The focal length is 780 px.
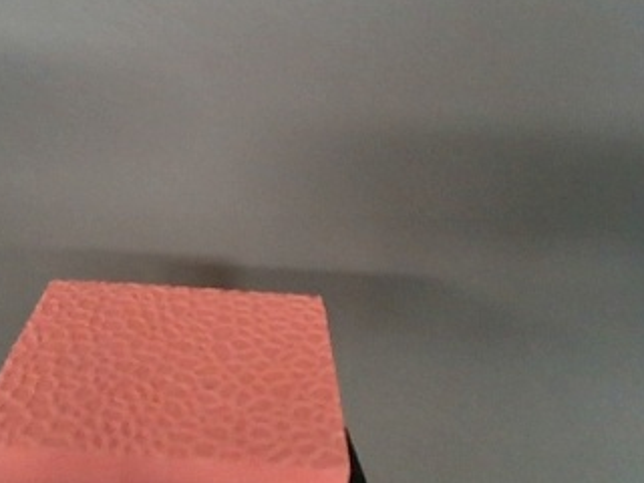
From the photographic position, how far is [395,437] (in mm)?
241

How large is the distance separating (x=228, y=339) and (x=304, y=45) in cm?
8.8

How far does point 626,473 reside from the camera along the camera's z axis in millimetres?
257

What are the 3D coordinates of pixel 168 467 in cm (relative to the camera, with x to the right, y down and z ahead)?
(-2.3, 3.4, 11.6)

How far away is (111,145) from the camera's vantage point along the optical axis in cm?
20.1

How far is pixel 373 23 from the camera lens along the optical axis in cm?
20.1

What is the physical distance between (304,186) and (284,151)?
0.036 ft

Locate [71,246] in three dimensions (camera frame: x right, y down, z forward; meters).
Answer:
(-0.069, 0.001, 0.208)

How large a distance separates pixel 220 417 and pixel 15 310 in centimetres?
11.0

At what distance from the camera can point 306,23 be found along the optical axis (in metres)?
0.199

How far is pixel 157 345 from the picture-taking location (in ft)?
0.468

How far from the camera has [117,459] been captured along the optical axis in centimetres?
11.5

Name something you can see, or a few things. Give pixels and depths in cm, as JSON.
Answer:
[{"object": "orange block", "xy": [157, 471], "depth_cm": 11.6}]

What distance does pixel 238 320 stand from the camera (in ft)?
0.507

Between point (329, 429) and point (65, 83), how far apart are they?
0.118 metres
